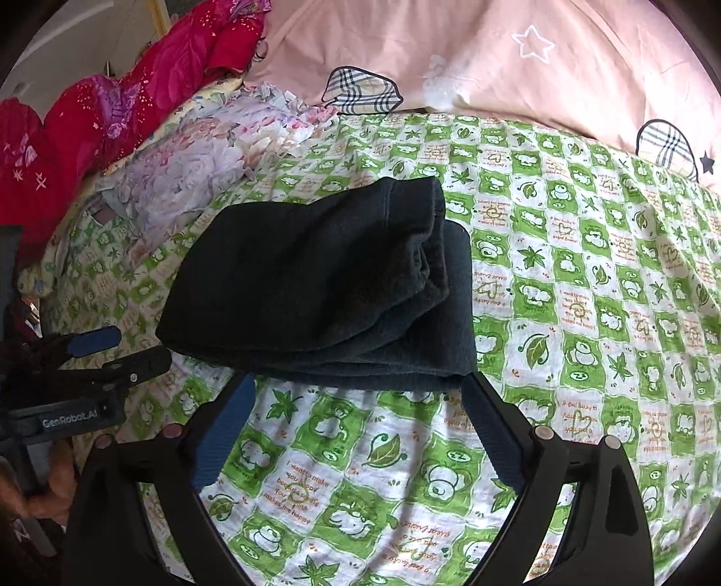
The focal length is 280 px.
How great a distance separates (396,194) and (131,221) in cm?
49.1

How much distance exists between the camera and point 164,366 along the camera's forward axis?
0.146 meters

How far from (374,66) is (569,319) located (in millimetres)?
462

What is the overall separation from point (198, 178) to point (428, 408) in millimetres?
451

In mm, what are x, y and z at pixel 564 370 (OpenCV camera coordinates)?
(142, 50, 146)

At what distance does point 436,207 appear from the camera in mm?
161

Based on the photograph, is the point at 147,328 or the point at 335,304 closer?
the point at 335,304

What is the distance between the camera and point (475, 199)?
10.32 inches

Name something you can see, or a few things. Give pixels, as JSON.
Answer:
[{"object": "red padded garment", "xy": [112, 112]}]

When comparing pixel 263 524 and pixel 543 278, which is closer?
pixel 263 524

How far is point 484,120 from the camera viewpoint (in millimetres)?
311

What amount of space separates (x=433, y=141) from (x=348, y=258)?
267 millimetres

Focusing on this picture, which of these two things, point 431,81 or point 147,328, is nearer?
point 147,328

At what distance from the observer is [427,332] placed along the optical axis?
0.144 meters

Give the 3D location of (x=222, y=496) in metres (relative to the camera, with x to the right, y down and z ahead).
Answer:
(-0.094, 0.138, 0.138)

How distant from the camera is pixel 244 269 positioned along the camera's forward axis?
0.622 feet

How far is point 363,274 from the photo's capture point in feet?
0.491

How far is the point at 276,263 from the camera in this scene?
7.16 inches
